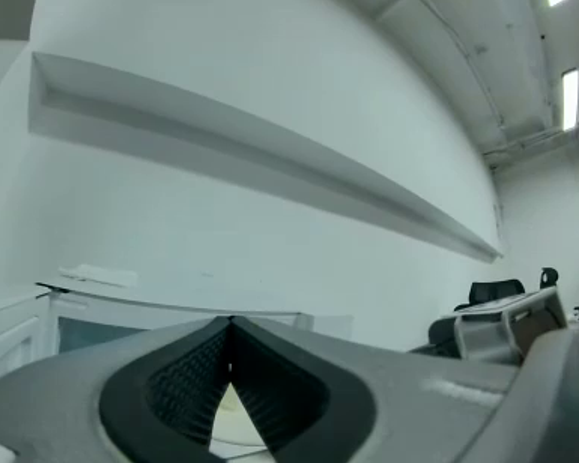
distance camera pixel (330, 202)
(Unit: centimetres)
approx. 94.4 cm
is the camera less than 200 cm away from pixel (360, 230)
yes
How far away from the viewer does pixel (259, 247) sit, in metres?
approx. 0.716 m
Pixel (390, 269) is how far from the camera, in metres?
approx. 1.166 m
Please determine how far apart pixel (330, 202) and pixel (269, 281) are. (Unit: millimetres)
approx. 422 mm
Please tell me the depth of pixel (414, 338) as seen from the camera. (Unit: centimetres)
approx. 129.6 cm
